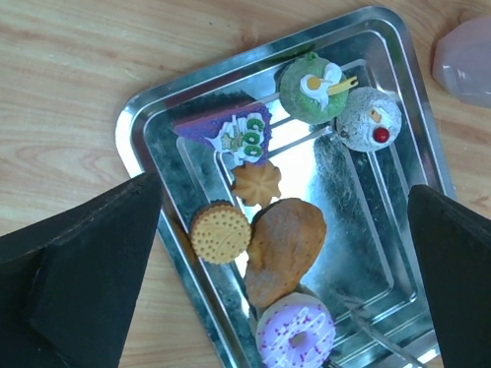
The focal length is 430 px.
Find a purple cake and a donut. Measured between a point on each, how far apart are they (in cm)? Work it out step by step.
Purple cake: at (233, 131), depth ≈ 30.8 cm
Donut: at (297, 331), depth ≈ 35.7 cm
Offset across the image ≈ 17.4 cm
Depth offset = 35.7 − 30.8 = 4.9 cm
Total distance = √(offset across the image² + depth offset²) = √(17.4² + 4.9²) = 18.1 cm
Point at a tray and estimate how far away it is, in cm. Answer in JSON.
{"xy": [363, 276], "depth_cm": 40.1}
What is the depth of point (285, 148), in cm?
36.1
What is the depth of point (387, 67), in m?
0.376
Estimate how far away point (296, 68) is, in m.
0.334
